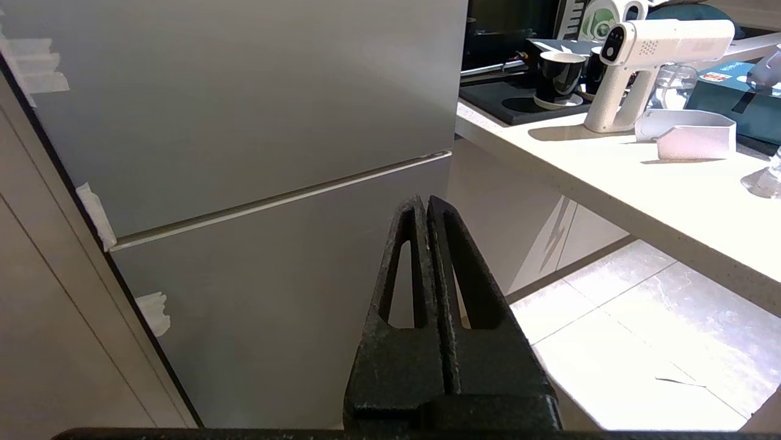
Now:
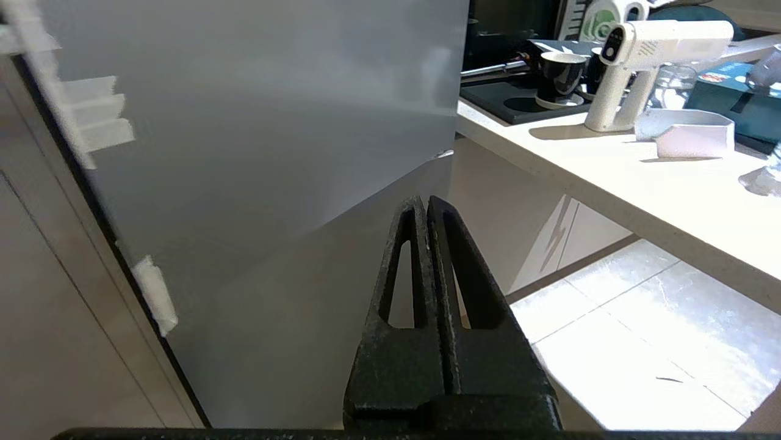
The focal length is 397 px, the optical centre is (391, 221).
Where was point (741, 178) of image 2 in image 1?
[743, 180]
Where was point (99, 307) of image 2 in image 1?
[91, 312]
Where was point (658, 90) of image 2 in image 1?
[658, 90]
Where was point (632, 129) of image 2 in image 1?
[632, 130]
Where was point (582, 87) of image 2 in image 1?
[581, 87]
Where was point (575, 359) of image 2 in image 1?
[574, 360]
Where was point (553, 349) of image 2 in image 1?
[553, 350]
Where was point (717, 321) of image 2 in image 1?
[716, 320]
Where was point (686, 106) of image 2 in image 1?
[686, 106]
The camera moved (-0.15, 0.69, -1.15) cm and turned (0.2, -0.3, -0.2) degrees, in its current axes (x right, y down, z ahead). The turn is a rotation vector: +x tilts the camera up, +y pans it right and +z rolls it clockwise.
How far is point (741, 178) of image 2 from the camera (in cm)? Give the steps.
Match in image 1: (743, 180)
Lens distortion: small
Without the rotation = (743, 180) rotated by (-0.2, 0.3, 0.2) degrees = (747, 182)
Parallax in x = 747 - 741 = 6 px, too small to triangulate
Depth ~ 62.6 cm
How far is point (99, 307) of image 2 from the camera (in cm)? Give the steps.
Match in image 1: (91, 312)
Lens distortion: small
Without the rotation = (91, 312) rotated by (-0.2, 0.3, 0.2) degrees = (94, 312)
Parallax in x = 94 - 99 = -5 px, too small to triangulate
Depth ~ 69.9 cm
